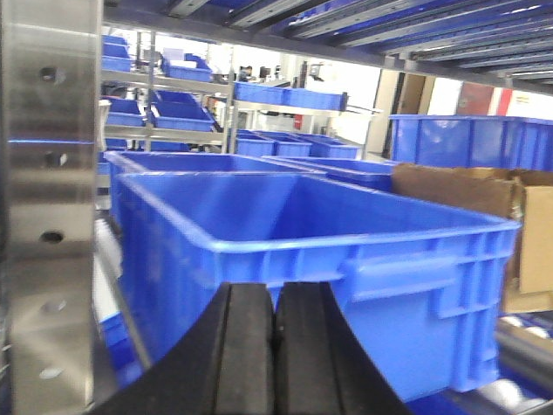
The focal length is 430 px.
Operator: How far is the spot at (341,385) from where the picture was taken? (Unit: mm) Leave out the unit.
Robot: 76
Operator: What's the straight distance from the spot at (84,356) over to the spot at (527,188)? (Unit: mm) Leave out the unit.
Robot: 586
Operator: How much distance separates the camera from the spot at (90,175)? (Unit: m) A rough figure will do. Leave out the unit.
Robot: 0.26
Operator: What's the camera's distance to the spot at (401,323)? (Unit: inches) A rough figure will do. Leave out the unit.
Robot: 15
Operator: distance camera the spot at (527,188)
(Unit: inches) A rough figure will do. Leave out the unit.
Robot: 24
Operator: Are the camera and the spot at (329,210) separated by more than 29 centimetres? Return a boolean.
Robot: true
